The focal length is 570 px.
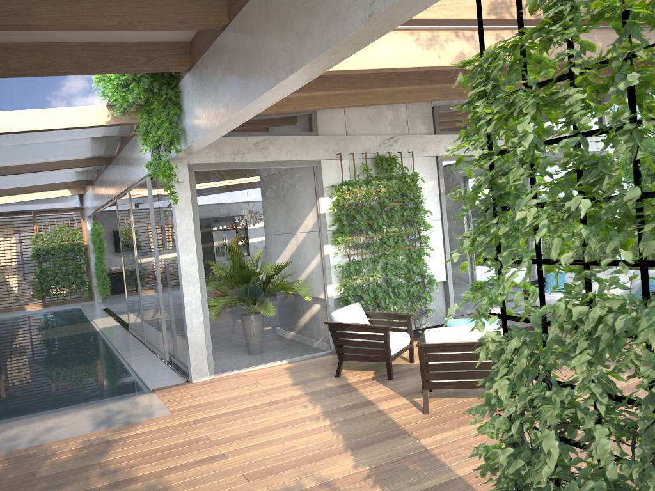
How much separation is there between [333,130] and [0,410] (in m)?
5.45

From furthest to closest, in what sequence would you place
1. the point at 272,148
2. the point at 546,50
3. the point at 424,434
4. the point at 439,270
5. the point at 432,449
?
the point at 439,270
the point at 272,148
the point at 424,434
the point at 432,449
the point at 546,50

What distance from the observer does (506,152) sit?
2166 mm

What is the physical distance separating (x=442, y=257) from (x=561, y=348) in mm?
6790

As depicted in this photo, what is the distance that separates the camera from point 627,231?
5.48ft

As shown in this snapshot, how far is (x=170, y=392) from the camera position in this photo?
652 centimetres

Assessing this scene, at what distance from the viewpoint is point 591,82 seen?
1838mm

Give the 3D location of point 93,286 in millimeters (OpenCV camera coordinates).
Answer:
(-7568, 1332, 18312)

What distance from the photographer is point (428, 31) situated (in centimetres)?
577

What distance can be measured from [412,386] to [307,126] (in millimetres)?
3736

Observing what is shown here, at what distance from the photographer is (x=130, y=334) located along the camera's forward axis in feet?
36.8

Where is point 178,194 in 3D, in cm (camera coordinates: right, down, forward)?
(-169, -59, 646)

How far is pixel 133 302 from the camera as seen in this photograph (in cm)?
1069

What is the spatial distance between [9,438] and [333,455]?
330cm

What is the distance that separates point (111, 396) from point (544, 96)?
647 cm

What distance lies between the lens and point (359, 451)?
14.3 feet

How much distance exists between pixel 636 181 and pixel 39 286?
1917cm

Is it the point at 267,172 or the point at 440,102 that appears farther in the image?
the point at 440,102

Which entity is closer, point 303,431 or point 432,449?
point 432,449

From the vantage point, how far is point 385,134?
822 centimetres

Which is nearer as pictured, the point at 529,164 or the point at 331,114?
the point at 529,164

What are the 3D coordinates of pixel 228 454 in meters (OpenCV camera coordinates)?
(-0.79, 1.67, 4.53)

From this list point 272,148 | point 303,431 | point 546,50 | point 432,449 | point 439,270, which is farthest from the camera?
point 439,270
